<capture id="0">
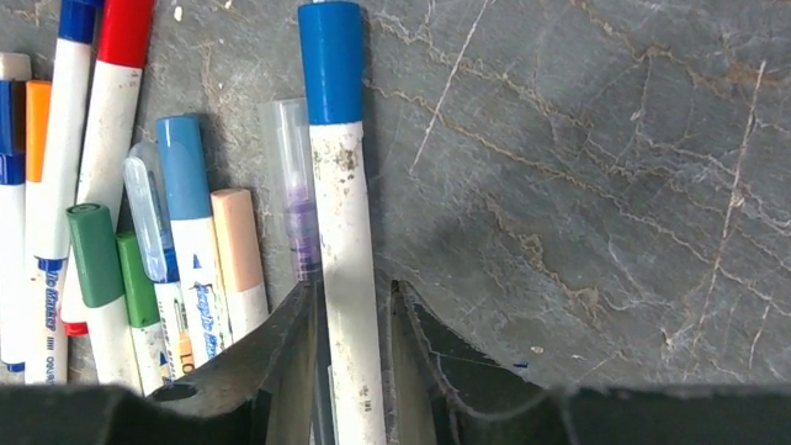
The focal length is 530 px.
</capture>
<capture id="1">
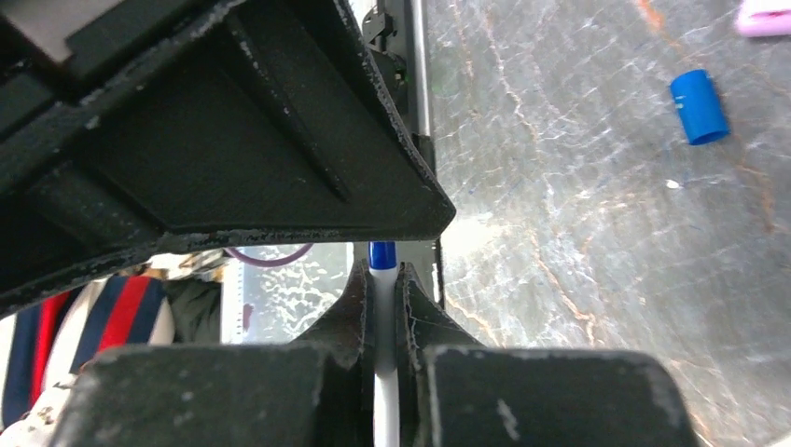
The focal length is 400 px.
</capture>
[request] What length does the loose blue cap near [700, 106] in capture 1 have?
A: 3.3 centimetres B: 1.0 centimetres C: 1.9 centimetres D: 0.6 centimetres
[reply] A
